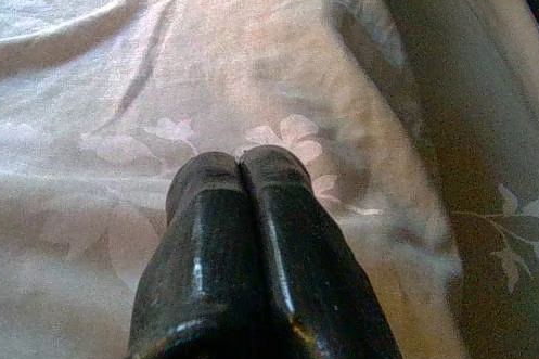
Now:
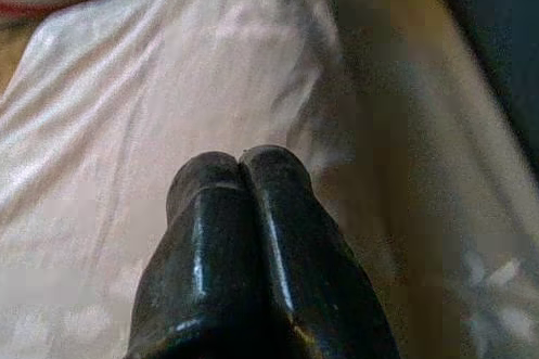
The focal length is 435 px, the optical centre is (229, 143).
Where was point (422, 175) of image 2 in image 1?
[454, 102]
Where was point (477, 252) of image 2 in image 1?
[513, 181]
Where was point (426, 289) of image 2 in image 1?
[457, 219]
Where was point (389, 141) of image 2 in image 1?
[419, 67]
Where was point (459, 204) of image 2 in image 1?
[494, 132]
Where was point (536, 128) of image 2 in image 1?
out of view
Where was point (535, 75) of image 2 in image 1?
out of view
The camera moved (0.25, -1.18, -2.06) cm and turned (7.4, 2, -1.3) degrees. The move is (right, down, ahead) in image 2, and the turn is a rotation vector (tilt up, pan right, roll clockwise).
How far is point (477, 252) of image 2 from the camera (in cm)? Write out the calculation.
Match in image 1: (513, 181)
Lens distortion: small
Corrected for the turn = (513, 181) rotated by (-7.4, -2, 1.3) degrees = (496, 243)
Parallax in x = 496 - 477 = 19 px
Pixels from centre = 496 - 229 = 267 px
Depth = (focal length × move right - pixels from centre × move ahead) / parallax = (435 × 0.25 - 267 × (-2.06)) / 19 = (108.75 - (-550.02)) / 19 = 658.77 / 19 = 34.7 cm
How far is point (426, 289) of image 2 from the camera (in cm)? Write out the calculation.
Match in image 1: (457, 219)
Lens distortion: small
Corrected for the turn = (457, 219) rotated by (-7.4, -2, 1.3) degrees = (442, 282)
Parallax in x = 442 - 426 = 16 px
Pixels from centre = 442 - 229 = 213 px
Depth = (focal length × move right - pixels from centre × move ahead) / parallax = (435 × 0.25 - 213 × (-2.06)) / 16 = (108.75 - (-438.78)) / 16 = 547.53 / 16 = 34.2 cm
